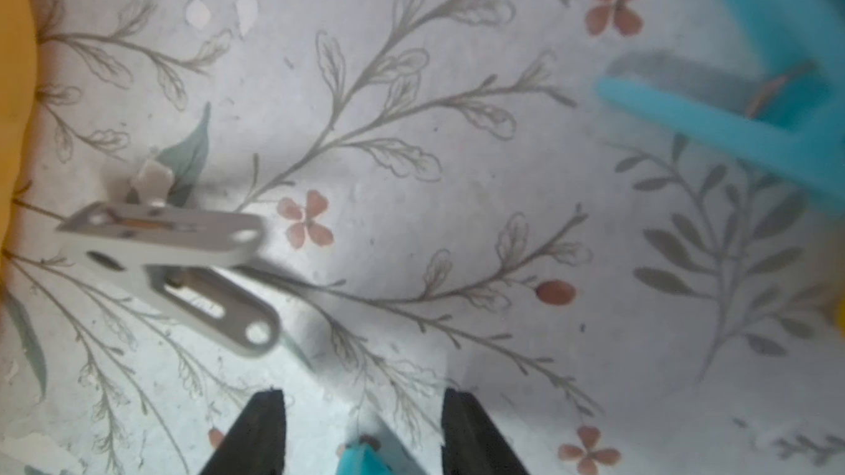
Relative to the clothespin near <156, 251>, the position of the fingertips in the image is lower.
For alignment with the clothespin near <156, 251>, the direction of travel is left.
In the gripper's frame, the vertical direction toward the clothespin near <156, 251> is up.
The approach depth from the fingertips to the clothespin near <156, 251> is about 15 mm.
